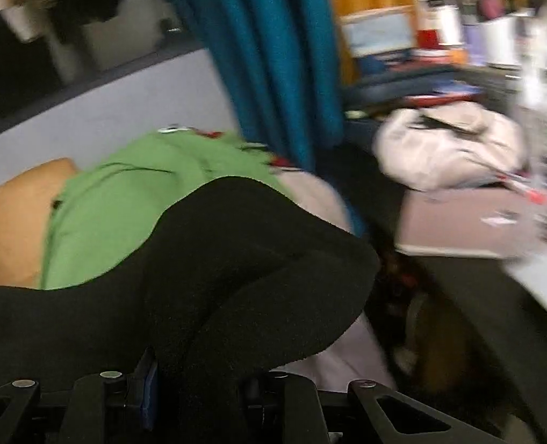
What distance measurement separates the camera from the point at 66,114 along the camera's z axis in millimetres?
2010

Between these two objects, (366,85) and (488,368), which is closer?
(488,368)

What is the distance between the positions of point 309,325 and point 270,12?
0.783m

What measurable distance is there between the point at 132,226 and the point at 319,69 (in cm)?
53.1

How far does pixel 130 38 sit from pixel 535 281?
2218 mm

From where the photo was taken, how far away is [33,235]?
4.167ft

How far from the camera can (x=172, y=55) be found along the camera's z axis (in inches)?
79.63

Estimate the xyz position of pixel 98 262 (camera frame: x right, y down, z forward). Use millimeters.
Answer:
(-221, 50, 474)

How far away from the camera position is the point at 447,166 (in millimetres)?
556

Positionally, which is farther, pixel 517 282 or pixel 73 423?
pixel 517 282

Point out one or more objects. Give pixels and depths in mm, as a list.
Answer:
- green garment [106, 220]: 508 mm

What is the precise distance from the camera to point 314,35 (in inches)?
29.92

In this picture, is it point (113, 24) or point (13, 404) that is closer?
point (13, 404)

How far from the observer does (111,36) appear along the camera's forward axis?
6.400 ft

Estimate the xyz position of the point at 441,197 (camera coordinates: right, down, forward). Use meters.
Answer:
(0.241, -0.038, 0.538)

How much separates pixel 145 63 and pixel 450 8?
5.647 ft

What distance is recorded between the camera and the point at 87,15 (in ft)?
6.118

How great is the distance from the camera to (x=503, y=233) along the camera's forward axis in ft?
1.432
